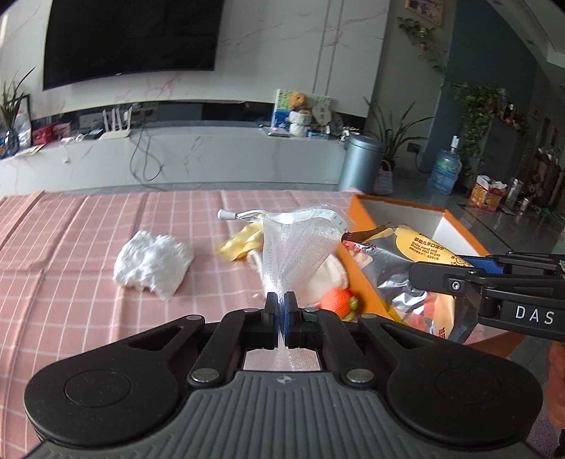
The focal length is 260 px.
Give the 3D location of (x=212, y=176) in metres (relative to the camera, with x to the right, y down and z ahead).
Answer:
(-0.434, -0.357, 1.537)

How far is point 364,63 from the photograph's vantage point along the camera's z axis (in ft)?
5.13

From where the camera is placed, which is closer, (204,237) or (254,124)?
(204,237)

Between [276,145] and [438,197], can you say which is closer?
[276,145]

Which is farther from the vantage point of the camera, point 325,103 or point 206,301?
point 325,103

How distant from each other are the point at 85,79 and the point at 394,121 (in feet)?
7.52

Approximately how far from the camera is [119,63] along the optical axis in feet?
3.52

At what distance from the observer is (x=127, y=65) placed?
1102mm

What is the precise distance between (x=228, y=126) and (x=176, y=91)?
432mm

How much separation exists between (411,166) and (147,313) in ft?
8.14

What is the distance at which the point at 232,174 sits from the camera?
1568 mm

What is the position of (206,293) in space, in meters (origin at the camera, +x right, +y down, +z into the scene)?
(-0.106, 0.080, 0.345)

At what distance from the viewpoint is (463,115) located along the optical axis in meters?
1.94

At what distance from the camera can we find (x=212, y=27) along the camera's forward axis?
112.4cm

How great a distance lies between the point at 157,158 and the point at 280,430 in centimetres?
158.6

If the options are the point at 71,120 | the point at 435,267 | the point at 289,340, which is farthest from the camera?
the point at 71,120

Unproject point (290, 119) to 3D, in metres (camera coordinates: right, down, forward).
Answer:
(0.041, -0.755, 1.597)

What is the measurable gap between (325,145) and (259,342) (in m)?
1.68

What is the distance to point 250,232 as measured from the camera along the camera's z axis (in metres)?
0.47

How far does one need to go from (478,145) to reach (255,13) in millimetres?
2264

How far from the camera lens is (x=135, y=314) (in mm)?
289

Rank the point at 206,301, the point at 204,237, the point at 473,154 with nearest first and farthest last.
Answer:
the point at 206,301, the point at 204,237, the point at 473,154

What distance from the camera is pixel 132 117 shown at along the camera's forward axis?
134.4 centimetres
